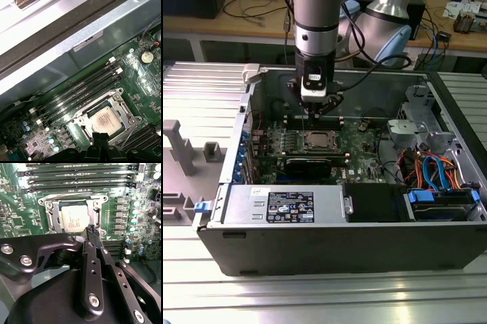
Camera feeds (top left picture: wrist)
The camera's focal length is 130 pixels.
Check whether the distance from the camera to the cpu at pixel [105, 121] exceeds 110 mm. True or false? true
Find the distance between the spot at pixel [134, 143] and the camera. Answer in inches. 8.1 in
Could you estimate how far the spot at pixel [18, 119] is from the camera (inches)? 9.0 in
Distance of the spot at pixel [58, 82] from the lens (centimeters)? 21.9 cm
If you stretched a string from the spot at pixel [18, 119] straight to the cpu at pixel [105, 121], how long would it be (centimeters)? 14.5 cm
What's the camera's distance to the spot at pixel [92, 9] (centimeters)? 7.4 cm
